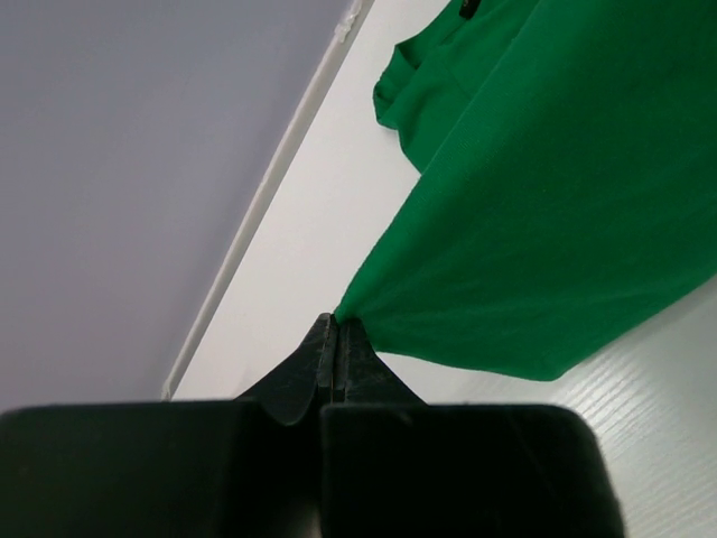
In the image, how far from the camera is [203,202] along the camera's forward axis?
0.48 meters

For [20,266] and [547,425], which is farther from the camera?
[20,266]

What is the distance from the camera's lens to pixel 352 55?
15.46 inches

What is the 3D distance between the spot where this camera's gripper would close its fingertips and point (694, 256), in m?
0.16

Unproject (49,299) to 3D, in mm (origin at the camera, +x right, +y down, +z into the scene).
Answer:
(-329, 26, 458)

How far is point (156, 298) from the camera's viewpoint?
539 millimetres

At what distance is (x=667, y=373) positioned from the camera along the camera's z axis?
8.80 inches

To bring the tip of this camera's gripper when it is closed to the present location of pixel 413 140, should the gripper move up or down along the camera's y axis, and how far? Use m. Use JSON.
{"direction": "up", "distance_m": 0.118}

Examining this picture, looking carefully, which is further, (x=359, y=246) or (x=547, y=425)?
(x=359, y=246)

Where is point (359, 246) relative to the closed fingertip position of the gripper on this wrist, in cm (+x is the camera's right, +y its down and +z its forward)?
(0.4, -4.1, 22.8)

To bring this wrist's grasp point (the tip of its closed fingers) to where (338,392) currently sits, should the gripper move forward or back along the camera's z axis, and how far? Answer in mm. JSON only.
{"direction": "back", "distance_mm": 66}

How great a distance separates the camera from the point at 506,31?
27.7cm

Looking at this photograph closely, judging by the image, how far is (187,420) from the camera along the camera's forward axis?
0.03 meters

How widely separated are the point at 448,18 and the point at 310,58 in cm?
16.2

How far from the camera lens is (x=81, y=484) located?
3.1 cm

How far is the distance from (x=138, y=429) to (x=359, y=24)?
17.00 inches

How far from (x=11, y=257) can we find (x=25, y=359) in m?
0.15

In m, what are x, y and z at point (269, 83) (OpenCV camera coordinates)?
(-0.090, -0.186, 0.424)

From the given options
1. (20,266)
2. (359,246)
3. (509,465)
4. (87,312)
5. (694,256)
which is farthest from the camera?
(87,312)

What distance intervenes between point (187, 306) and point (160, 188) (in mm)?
191

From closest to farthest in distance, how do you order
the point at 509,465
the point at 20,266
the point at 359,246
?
the point at 509,465, the point at 359,246, the point at 20,266

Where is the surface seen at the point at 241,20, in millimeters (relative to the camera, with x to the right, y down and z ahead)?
(-103, -217, 371)

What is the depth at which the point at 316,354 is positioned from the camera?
0.348ft

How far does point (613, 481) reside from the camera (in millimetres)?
238

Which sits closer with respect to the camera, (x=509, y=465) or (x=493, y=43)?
(x=509, y=465)

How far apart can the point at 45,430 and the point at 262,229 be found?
0.46 m

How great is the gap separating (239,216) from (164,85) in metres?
0.17
